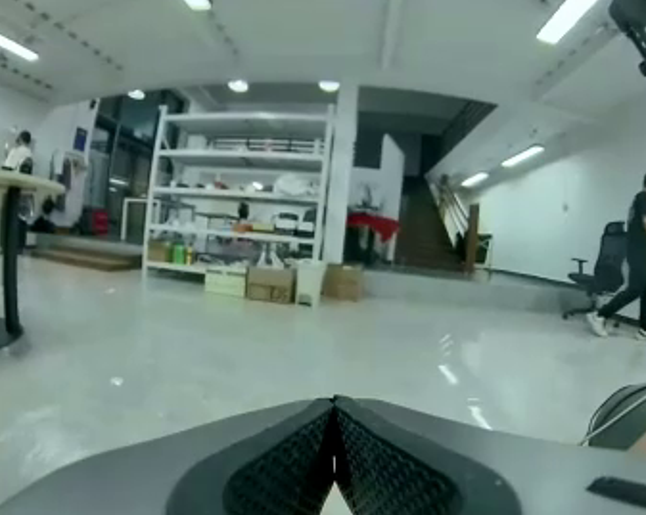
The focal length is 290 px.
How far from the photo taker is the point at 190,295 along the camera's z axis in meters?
2.42

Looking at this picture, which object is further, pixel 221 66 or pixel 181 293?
pixel 221 66

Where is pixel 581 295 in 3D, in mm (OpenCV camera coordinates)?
(3422, 520, 3067)

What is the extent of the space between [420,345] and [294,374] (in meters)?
0.96

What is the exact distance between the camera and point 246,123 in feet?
10.18

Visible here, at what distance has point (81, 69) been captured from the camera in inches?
128.18

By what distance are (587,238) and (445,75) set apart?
3.19 meters

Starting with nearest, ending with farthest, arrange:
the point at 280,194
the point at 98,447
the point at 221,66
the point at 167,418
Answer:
the point at 98,447
the point at 167,418
the point at 280,194
the point at 221,66

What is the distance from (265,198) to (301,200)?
38.1 cm

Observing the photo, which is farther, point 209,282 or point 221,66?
point 221,66

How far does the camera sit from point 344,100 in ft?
10.94

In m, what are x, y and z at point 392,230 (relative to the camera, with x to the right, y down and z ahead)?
(1.052, -0.409, 4.331)

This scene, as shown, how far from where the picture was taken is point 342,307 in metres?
2.69

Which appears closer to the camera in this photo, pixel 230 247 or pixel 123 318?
pixel 123 318

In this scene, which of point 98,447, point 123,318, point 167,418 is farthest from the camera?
point 123,318

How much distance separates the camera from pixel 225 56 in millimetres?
3156

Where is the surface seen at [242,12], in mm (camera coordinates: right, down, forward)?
(-874, -2649, 2507)

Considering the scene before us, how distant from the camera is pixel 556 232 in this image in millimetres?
4093

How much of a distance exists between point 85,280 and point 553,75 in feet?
18.45

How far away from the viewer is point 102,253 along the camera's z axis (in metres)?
3.35

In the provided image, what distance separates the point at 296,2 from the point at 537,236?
5.22 metres

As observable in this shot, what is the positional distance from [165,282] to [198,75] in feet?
9.54

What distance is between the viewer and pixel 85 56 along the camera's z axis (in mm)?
2960
